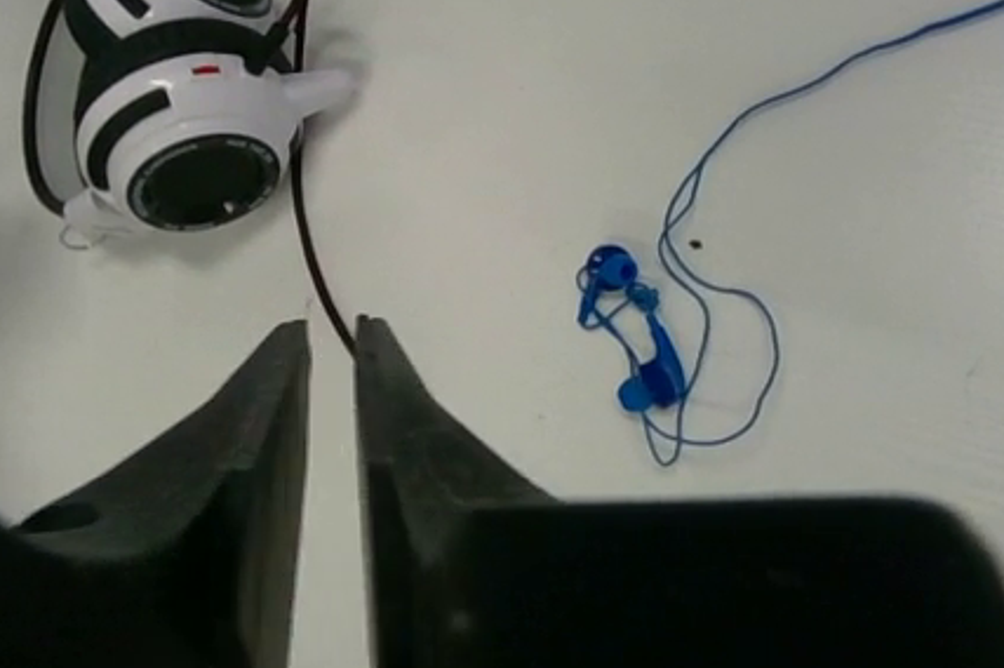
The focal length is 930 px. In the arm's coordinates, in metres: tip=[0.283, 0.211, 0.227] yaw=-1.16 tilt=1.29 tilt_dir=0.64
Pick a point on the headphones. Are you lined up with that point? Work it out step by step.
Headphones: at (168, 102)
Going straight down, the gripper lands at: (726, 439)
Error right in the picture ≈ -0.168 m
Error up in the picture ≈ 0.134 m
Picture right, in the arm's axes = (cos(yaw), sin(yaw)) = (cos(-1.16), sin(-1.16)) = (0.399, -0.917)
Picture up, in the arm's axes = (-sin(yaw), cos(yaw)) = (0.917, 0.399)
Move = error right × picture right + error up × picture up = -0.168 × (0.399, -0.917) + 0.134 × (0.917, 0.399) = (0.056, 0.208) m
Target = tip + move = (0.283, 0.211) + (0.056, 0.208) = (0.339, 0.419) m
Distance to move = √(0.056² + 0.208²) = 0.215 m
Lined up (within 0.02 m)? 0.215 ≥ 0.02, so no
